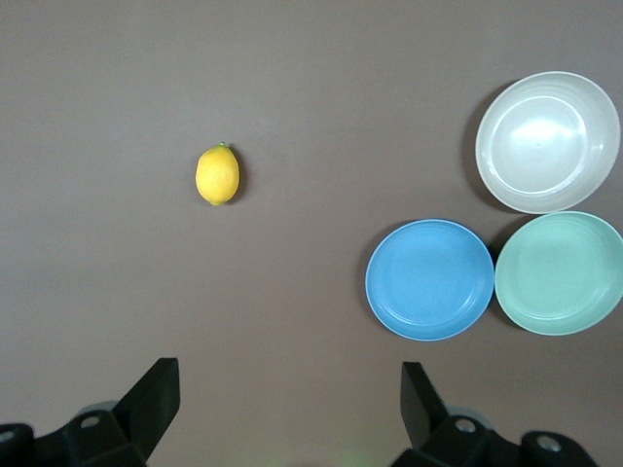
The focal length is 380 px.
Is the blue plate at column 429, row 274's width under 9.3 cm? Nope
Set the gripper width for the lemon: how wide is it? Approx. 6.8 cm
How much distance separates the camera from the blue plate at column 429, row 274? Approx. 59.8 cm
